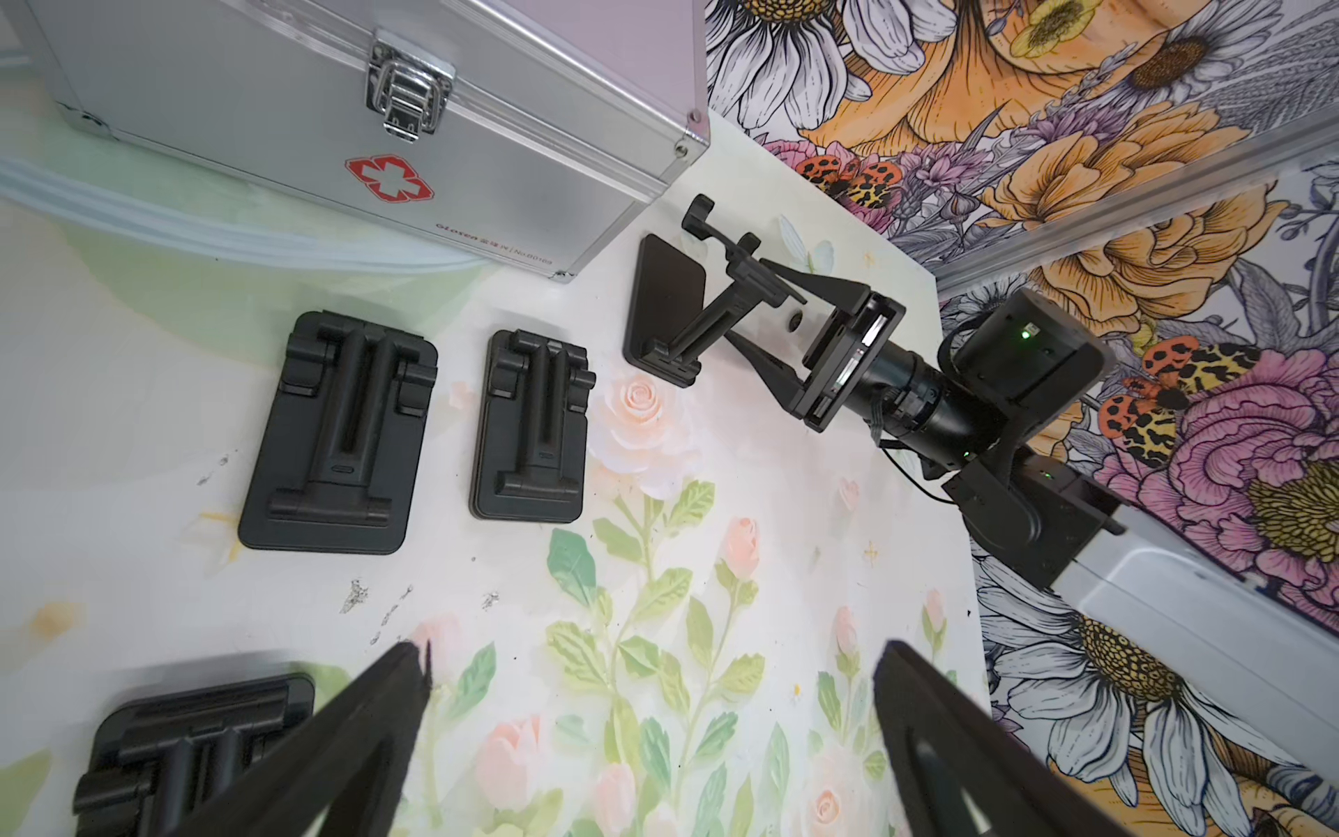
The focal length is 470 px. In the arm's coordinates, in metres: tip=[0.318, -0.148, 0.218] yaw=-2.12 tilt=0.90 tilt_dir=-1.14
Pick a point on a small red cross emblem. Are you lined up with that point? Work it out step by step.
Small red cross emblem: pixel (388, 176)
Where the gripper would land if lowered straight down: (437, 578)
Error right in the image ~ -0.052 m
Error up in the image ~ 0.193 m
Image right, in the arm's axes = (cos(yaw), sin(yaw)) = (cos(-2.12), sin(-2.12)) = (-0.522, -0.853)
Image up, in the arm's axes = (-sin(yaw), cos(yaw)) = (0.853, -0.522)
Move = error right * image right + error up * image up = -0.052 * (-0.522, -0.853) + 0.193 * (0.853, -0.522) = (0.192, -0.056) m
Target = tip + move = (0.318, -0.148) + (0.192, -0.056) = (0.510, -0.204) m
Length of the move = sqrt(0.192**2 + (-0.056)**2) = 0.200 m
Lined up (within 0.02 m)? 0.200 >= 0.02, so no
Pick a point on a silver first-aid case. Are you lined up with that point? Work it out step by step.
Silver first-aid case: pixel (495, 126)
Where the gripper would land if lowered straight down: (437, 578)
Error right in the image ~ -0.015 m, after correcting for the viewing angle (in raw pixels, the point is right of the landing spot)
Error up in the image ~ 0.195 m
Image right, in the arm's axes = (cos(yaw), sin(yaw)) = (cos(-2.12), sin(-2.12)) = (-0.522, -0.853)
Image up, in the arm's axes = (-sin(yaw), cos(yaw)) = (0.853, -0.522)
Move = error right * image right + error up * image up = -0.015 * (-0.522, -0.853) + 0.195 * (0.853, -0.522) = (0.174, -0.089) m
Target = tip + move = (0.318, -0.148) + (0.174, -0.089) = (0.492, -0.237) m
Length of the move = sqrt(0.174**2 + (-0.089)**2) = 0.195 m
Lined up (within 0.02 m)? 0.195 >= 0.02, so no
